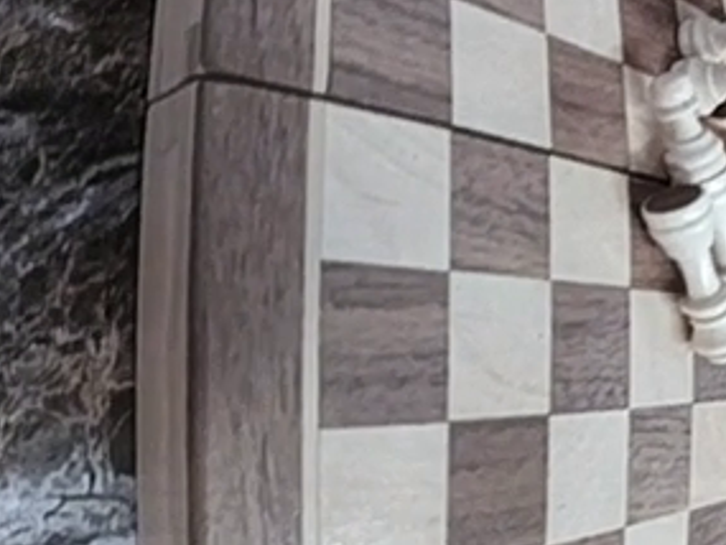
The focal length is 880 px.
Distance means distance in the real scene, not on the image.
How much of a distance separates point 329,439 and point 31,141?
0.246ft

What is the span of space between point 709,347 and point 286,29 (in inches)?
5.75

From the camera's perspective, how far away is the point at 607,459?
201 mm

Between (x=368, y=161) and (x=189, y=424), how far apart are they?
58mm

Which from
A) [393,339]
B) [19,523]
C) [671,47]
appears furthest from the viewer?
[671,47]

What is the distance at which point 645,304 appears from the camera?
21.4 centimetres

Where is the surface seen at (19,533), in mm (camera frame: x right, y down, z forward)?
(-60, 45, 141)

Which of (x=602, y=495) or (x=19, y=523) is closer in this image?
(x=19, y=523)

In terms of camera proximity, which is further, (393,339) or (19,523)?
(393,339)

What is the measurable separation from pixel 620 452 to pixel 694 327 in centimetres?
4.4

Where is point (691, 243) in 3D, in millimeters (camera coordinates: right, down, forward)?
(84, -8, 212)

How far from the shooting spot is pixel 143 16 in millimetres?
163

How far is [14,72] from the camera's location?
0.480ft

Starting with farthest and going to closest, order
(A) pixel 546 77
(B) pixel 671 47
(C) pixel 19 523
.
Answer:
(B) pixel 671 47 → (A) pixel 546 77 → (C) pixel 19 523

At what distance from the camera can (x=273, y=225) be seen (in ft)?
0.483

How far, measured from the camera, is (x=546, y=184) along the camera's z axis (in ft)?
0.630

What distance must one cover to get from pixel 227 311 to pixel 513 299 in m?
0.068

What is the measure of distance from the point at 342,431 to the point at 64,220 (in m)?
0.062

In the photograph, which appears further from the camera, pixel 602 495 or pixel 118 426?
pixel 602 495

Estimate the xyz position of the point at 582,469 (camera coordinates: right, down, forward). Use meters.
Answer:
(0.051, 0.046, 0.195)

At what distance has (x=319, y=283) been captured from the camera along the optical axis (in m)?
0.153

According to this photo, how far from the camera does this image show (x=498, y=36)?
0.609 ft

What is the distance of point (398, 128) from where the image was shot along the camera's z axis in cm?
16.6
